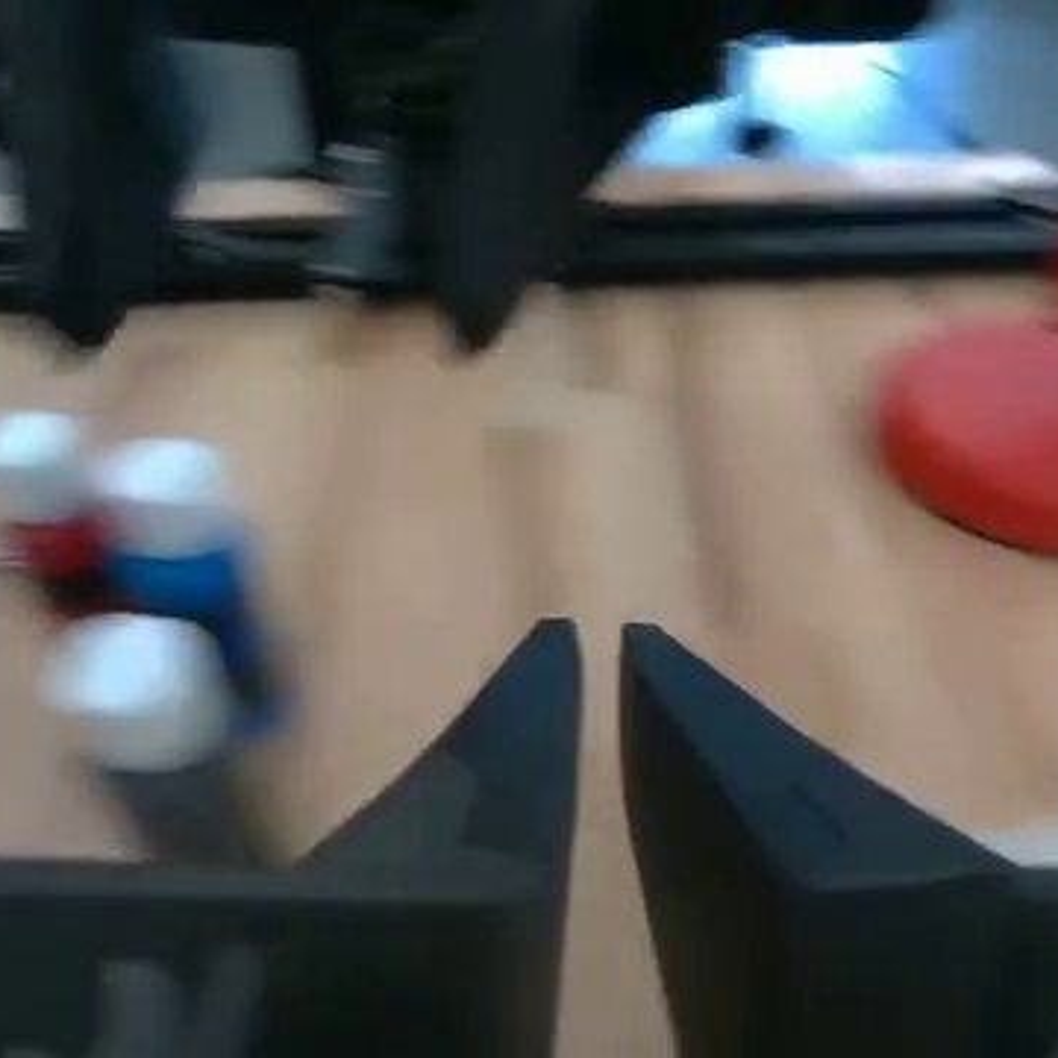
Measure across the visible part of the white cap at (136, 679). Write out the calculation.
True size ~ 3.2 cm
Opposite edges: (136, 615), (136, 768)
Apparent size = 768 - 615 = 153 px
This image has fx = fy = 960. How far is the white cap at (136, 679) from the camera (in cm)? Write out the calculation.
Distance from the camera = focal length * true size / apparent size = 960 * 3.2 / 153 = 20.1 cm
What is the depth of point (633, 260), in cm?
52.3
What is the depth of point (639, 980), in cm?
24.4
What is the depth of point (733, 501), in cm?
38.7
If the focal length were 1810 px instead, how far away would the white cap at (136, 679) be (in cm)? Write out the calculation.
Distance from the camera = focal length * true size / apparent size = 1810 * 3.2 / 153 = 37.9 cm
